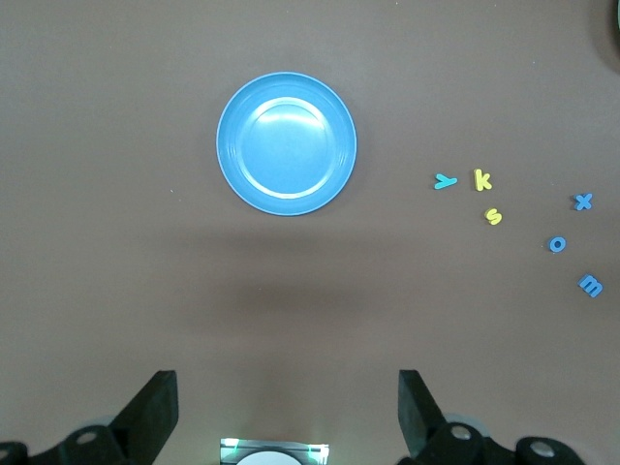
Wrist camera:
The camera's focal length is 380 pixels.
How far away along the pointing direction is the blue plate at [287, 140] from the gripper fingertips? -> 39.7 cm
Could you tell me the side and height adjustment to line the gripper up with the blue plate? -> Left 2.8 cm and up 16.7 cm
